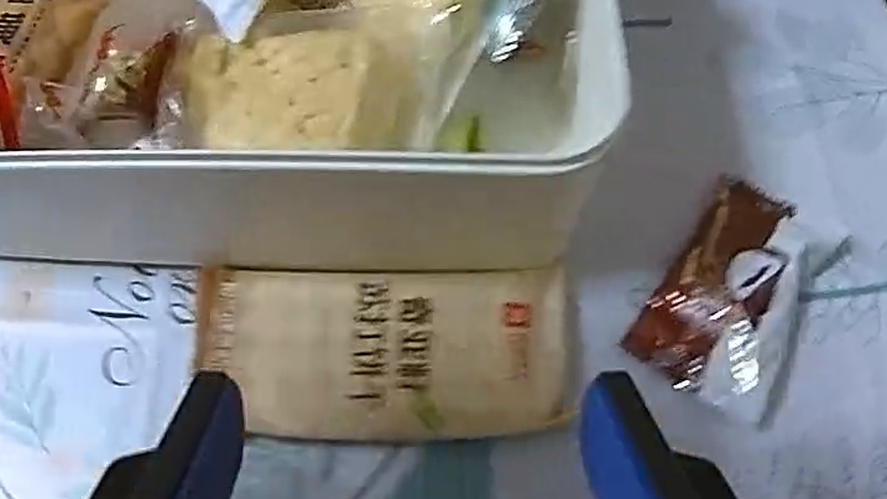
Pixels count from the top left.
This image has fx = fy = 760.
Query: Roughly how far is the white bin at [210, 191] from the beige cracker pack at [395, 352] in the actual scene (inches)?
Result: 3.1
Query: From the image, estimate how long the beige cracker pack really is. In inches, please.
Result: 5.0
